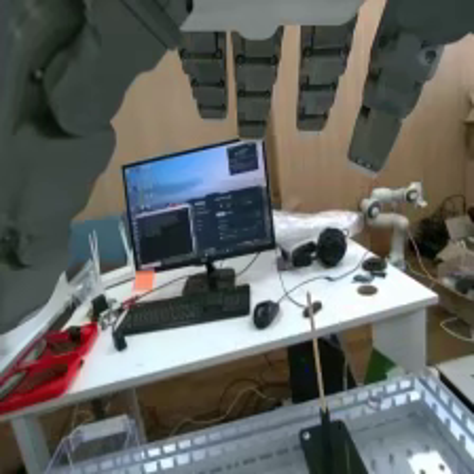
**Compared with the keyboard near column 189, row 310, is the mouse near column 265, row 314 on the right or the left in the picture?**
right

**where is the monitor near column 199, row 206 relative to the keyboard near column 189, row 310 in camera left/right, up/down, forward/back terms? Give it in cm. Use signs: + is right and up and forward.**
(1.8, 26.7, 12.6)

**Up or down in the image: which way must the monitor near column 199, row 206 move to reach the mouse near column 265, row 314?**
down

